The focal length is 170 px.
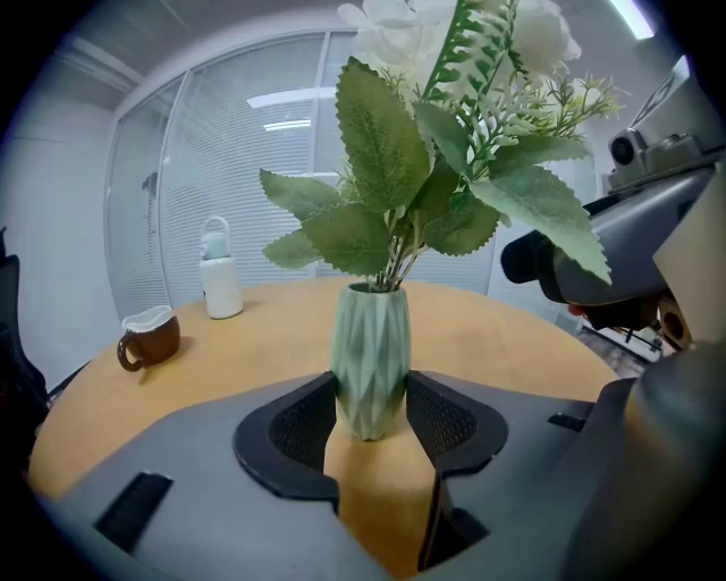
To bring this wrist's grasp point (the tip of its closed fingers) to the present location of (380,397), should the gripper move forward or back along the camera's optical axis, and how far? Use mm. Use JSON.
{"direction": "back", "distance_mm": 20}

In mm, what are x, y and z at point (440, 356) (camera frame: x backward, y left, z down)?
(-225, -107, 97)

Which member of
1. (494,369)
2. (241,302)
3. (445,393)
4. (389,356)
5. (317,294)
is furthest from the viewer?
(317,294)

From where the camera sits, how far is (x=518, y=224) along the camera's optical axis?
0.891 metres

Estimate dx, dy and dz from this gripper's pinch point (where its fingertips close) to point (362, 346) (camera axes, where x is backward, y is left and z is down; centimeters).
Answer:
(2.6, 1.0, -2.4)

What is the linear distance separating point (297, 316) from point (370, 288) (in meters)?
0.303

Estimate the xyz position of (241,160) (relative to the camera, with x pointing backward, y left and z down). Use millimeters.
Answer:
(-647, 647, -667)

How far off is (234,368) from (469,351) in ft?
1.101

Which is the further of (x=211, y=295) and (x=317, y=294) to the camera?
(x=317, y=294)

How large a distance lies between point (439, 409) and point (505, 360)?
0.736 ft

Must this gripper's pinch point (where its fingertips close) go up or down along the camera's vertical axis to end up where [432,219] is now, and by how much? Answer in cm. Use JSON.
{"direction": "up", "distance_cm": 9.1}

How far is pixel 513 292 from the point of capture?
40.46 inches

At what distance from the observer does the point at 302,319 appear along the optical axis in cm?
33.7

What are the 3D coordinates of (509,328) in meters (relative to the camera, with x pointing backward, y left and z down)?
(-0.287, -0.295, 0.081)

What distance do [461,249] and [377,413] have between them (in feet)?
0.366

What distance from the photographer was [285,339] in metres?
0.261

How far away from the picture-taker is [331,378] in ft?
0.299

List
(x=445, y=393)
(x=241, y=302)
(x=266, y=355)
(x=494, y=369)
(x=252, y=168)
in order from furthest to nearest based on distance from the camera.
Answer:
(x=252, y=168)
(x=241, y=302)
(x=266, y=355)
(x=494, y=369)
(x=445, y=393)

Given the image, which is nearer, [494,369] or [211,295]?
[494,369]

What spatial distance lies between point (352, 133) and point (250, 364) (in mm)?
265

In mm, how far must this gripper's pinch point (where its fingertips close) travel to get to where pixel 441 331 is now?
225

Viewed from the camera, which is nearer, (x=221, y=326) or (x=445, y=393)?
(x=445, y=393)

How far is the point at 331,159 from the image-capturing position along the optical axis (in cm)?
70.9

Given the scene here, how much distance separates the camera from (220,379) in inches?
6.27

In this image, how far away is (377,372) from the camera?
0.280 ft

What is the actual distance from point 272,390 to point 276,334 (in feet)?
0.789

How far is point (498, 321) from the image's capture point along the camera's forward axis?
0.317 metres
